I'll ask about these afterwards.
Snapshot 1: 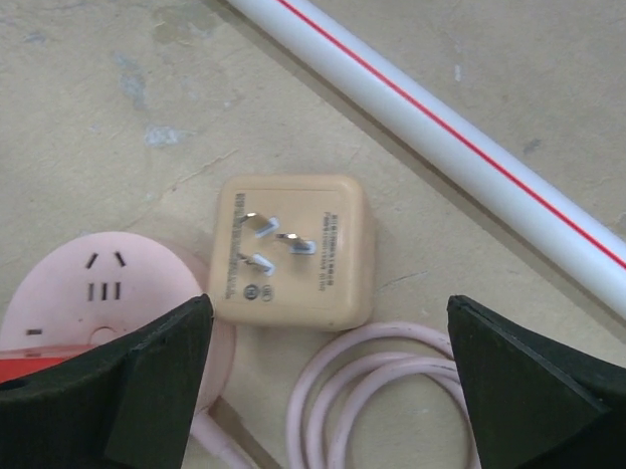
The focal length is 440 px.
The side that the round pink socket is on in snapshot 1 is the left.
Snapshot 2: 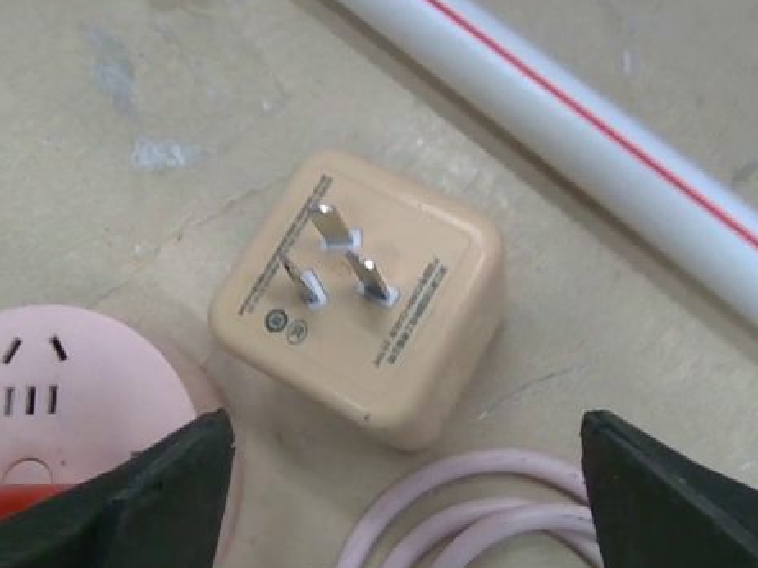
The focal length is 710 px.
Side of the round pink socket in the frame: left.
